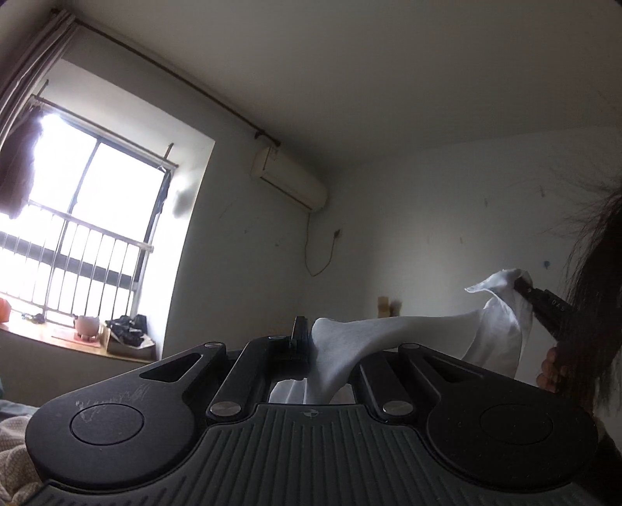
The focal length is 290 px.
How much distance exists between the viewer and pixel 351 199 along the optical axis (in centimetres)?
258.1

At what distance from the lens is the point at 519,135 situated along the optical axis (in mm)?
1739

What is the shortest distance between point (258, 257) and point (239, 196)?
0.50m

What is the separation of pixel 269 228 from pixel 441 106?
167.4 cm

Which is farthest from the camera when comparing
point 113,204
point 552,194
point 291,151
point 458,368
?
point 291,151

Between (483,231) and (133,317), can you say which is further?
(133,317)

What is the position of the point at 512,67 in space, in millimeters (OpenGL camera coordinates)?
(1288, 1215, -1236)

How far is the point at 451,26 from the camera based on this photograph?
113.0 cm

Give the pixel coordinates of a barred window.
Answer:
[78,249]

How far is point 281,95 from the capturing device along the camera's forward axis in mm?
1917

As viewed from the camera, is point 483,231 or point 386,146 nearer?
point 483,231

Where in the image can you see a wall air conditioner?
[290,183]

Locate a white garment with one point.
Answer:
(389,335)

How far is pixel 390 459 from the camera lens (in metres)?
0.04

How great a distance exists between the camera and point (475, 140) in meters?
1.99

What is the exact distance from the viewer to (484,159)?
6.242 ft

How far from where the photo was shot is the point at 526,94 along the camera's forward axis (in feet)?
4.53

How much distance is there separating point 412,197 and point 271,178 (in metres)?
1.15

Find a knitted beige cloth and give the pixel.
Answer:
(12, 448)

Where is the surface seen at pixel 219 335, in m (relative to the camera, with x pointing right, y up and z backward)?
(-0.658, -0.551, -1.930)

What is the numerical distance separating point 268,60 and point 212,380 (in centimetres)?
204.4
